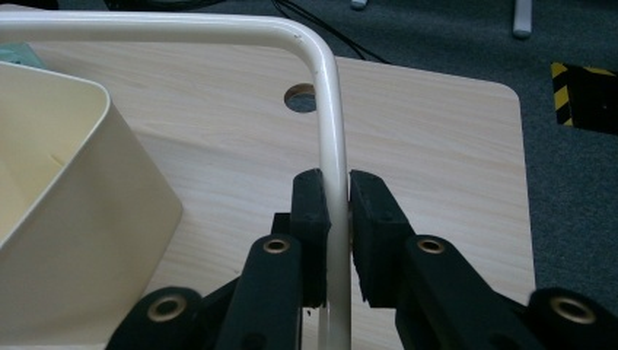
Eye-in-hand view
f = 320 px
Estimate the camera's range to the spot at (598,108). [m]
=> 1.207 meters.
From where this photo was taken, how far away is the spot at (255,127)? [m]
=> 0.367 meters.
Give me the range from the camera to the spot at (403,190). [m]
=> 0.319 meters.
